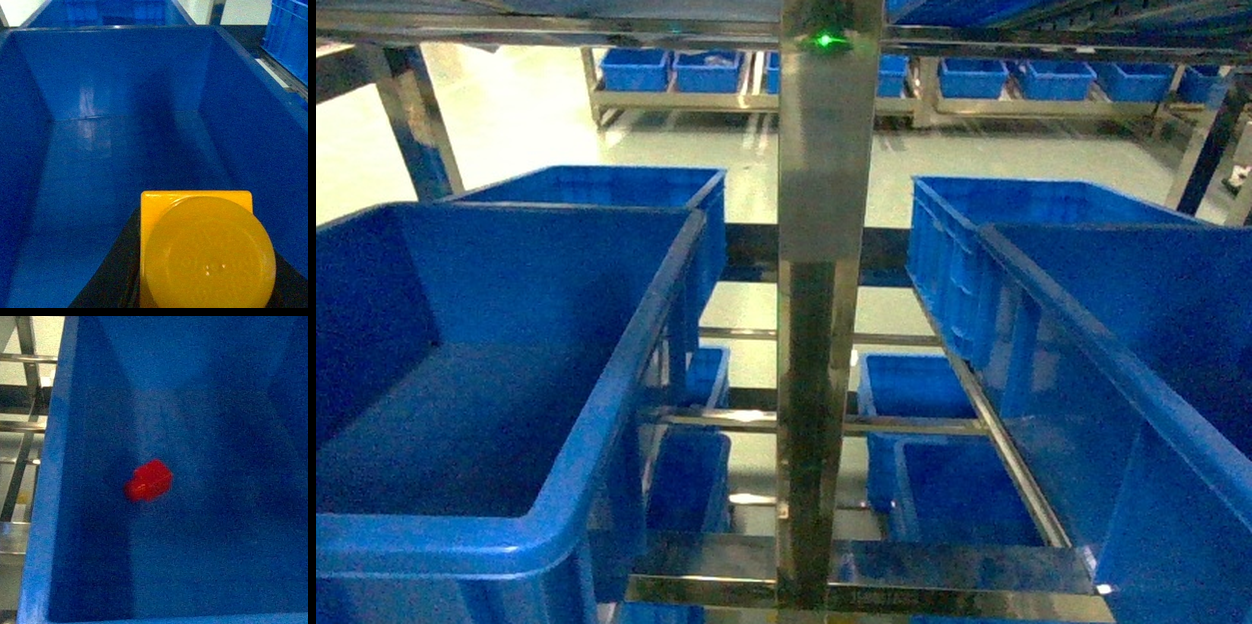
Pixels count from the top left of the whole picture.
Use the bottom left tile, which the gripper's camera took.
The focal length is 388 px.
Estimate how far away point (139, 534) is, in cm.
44.8
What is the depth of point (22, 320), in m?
1.039
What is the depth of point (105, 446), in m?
0.551
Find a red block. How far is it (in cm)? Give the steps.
Position in the image: (149, 482)
Edge pixels: (125, 494), (170, 471)
Size in the image = √((170 − 125)² + (494 − 471)²) = 51 px
Real size ≈ 6.3 cm
Depth = focal length × real size ÷ size in the image = 388 × 6.3 ÷ 51 = 47.9 cm
